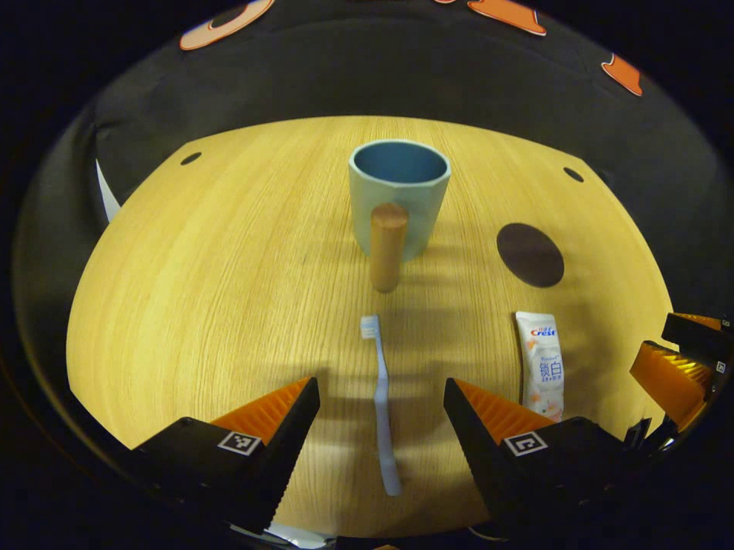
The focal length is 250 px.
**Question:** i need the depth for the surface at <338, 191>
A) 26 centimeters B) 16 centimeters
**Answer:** A

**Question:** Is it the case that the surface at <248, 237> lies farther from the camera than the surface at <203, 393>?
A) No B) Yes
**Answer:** B

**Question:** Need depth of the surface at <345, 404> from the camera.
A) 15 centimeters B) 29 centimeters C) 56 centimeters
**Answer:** A

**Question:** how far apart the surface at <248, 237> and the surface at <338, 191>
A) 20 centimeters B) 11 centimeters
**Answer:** B

